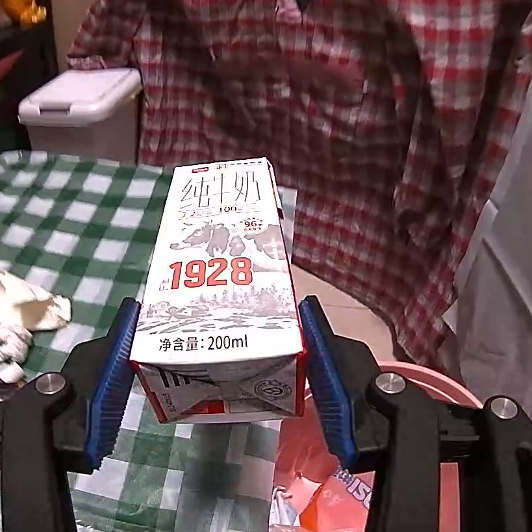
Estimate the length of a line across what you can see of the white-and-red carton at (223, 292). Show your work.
Actual size ≈ 4.3 cm
Edges: (142, 301), (291, 285)
Size in the image = √((291 − 142)² + (301 − 285)²) = 150 px
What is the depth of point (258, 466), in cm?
23.7
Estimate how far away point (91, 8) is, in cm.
71.4
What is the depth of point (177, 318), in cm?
10.6
